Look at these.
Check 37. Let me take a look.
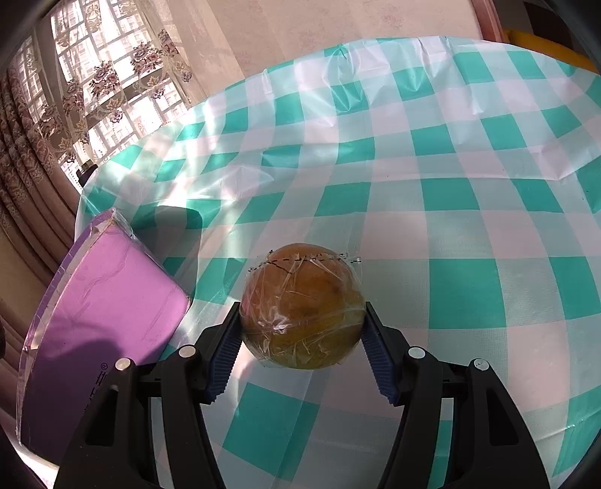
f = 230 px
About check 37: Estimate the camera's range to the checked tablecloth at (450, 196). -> The camera is 19.0 cm from the checked tablecloth at (450, 196).
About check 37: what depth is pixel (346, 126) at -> Looks like 33.3 cm.
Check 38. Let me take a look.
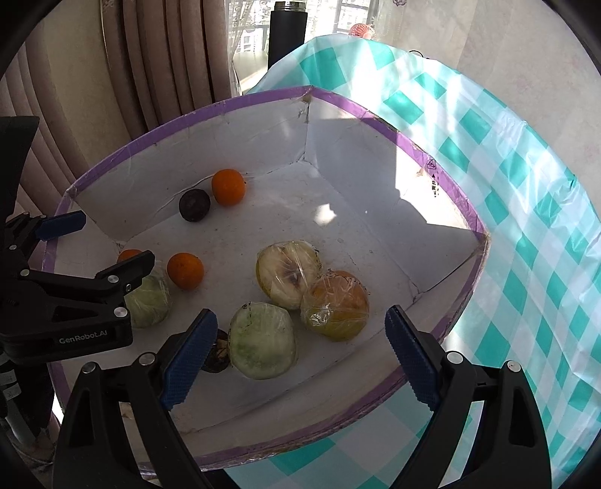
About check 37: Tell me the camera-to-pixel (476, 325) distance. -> It's 11.0 cm away.
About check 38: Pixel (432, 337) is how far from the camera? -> That's 8.0 cm.
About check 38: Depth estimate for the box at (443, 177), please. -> Estimated at 15.9 cm.
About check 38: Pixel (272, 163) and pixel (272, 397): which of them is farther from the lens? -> It would be pixel (272, 163).
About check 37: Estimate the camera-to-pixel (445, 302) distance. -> The camera is 13.0 cm from pixel (445, 302).
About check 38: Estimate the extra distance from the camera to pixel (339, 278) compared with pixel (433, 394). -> Roughly 13.3 cm.
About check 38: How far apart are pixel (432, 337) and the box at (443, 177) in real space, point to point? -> approx 13.9 cm
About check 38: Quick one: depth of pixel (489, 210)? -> It's 28.6 cm away.
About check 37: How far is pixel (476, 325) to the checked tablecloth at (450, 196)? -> I'd say 13.3 cm.
